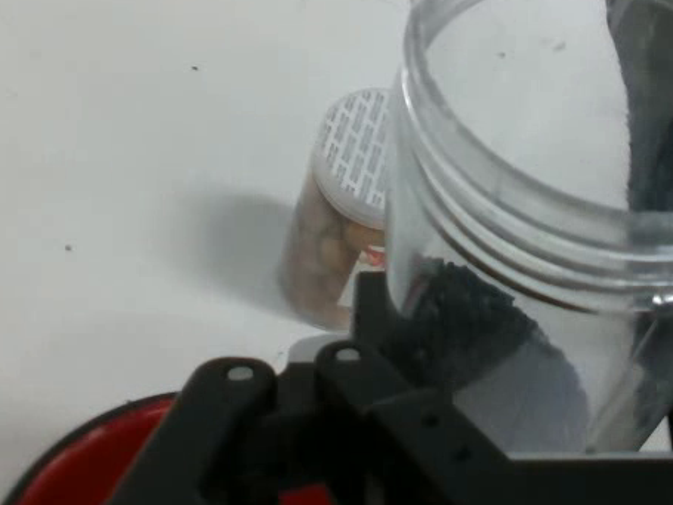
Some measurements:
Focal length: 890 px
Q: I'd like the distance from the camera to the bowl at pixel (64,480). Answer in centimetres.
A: 35.1 cm.
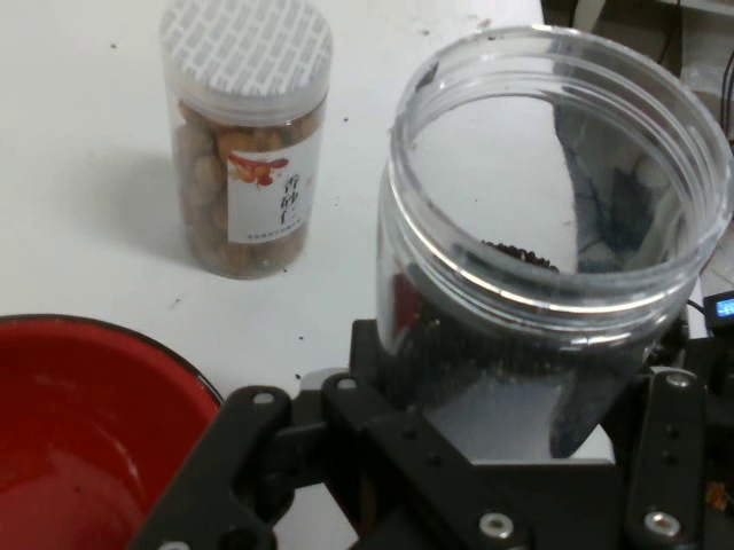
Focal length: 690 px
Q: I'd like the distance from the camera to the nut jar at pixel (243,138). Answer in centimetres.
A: 26.3 cm.
